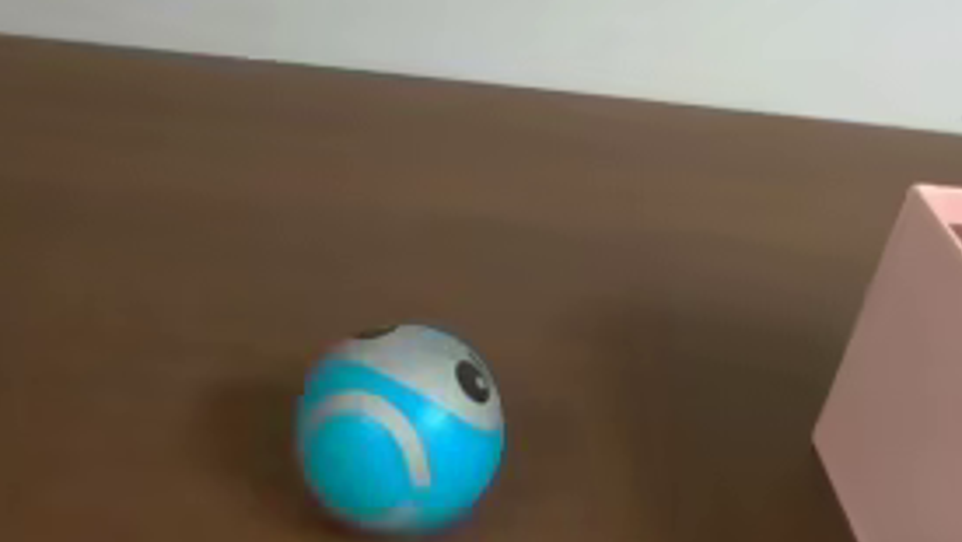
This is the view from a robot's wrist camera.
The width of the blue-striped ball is five centimetres.
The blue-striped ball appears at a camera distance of thirty centimetres.
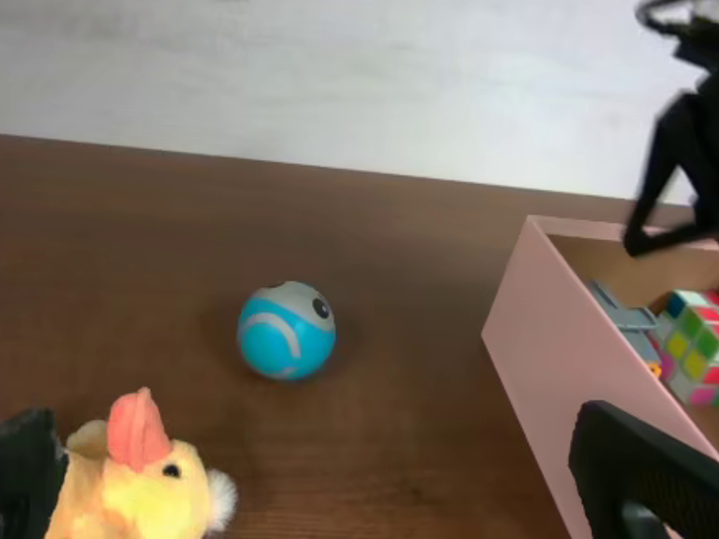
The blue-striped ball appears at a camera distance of thirty centimetres.
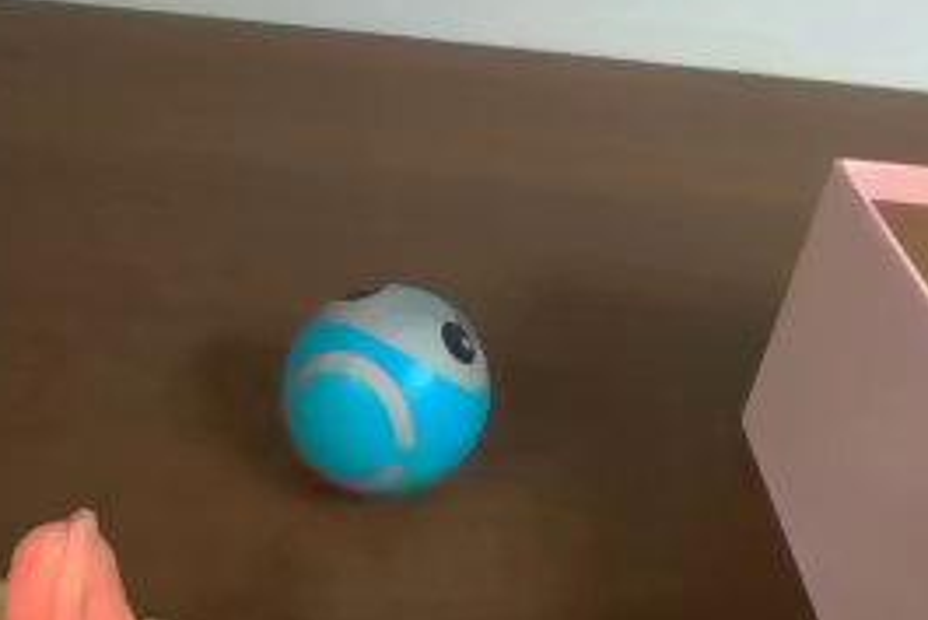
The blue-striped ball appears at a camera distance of thirty centimetres.
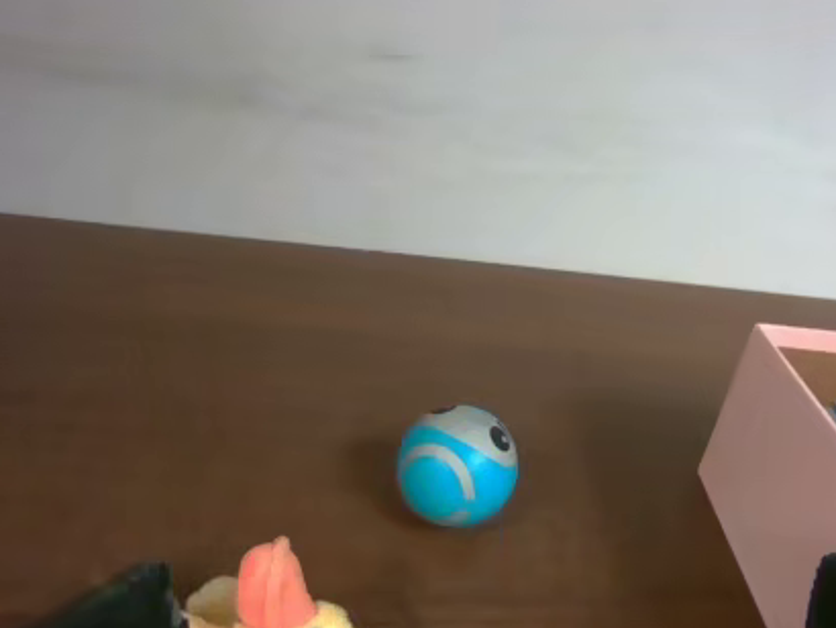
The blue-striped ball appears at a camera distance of thirty centimetres.
